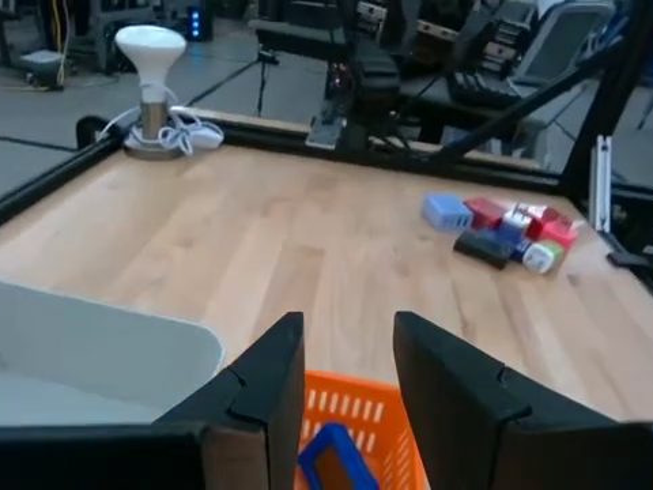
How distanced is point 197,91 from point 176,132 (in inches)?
134.76

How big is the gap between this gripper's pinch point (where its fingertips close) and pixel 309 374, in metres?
0.172

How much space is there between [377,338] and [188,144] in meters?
0.446

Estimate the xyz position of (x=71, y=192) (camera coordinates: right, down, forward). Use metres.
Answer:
(-0.321, -0.066, 0.538)

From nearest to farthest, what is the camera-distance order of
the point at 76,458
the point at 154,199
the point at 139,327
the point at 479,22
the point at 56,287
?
the point at 76,458
the point at 139,327
the point at 56,287
the point at 479,22
the point at 154,199

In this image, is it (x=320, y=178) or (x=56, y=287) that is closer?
(x=56, y=287)

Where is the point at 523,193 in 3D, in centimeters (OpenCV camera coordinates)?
(31.7, -8.2, 72.6)

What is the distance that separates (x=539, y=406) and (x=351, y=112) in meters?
0.712

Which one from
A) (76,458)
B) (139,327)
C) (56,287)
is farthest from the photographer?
(56,287)

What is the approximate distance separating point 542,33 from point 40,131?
296.7 centimetres

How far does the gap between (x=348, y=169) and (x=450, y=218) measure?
8.38 inches

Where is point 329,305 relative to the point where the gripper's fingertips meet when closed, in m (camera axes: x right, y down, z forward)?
(-0.002, 0.037, 0.309)

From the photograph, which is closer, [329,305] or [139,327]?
[139,327]

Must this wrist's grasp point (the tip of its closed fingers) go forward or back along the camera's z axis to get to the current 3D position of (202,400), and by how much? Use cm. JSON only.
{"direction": "back", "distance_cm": 4.7}

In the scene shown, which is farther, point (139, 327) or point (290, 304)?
point (290, 304)

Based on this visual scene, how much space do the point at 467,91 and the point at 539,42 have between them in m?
0.886

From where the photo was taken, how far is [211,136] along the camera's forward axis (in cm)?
69.9

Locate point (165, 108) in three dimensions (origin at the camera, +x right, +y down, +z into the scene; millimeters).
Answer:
(-243, -206, 655)

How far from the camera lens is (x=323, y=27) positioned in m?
1.120

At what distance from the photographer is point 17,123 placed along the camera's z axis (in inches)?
115.27

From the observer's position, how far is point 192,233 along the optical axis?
1.625 feet

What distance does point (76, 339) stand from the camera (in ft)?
0.910

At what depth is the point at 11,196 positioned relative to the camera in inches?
18.92

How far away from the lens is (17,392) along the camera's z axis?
29.0 cm

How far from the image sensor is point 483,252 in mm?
520

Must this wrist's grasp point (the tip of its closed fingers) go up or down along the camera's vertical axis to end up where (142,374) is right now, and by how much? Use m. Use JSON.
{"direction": "down", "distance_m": 0.065}

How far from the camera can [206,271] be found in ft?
1.440
